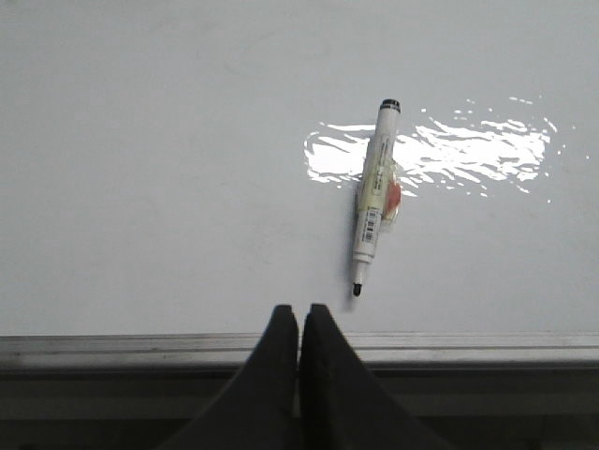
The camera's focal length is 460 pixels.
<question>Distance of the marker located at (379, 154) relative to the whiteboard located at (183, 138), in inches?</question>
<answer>My estimate is 6 inches.</answer>
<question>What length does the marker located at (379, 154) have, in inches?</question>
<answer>5 inches, roughly.</answer>
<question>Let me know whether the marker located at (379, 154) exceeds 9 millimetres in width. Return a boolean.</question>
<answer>True</answer>
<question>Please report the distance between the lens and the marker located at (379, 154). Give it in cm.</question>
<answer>I'd say 31 centimetres.</answer>
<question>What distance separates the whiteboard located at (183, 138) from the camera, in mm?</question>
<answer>Close to 340 millimetres.</answer>
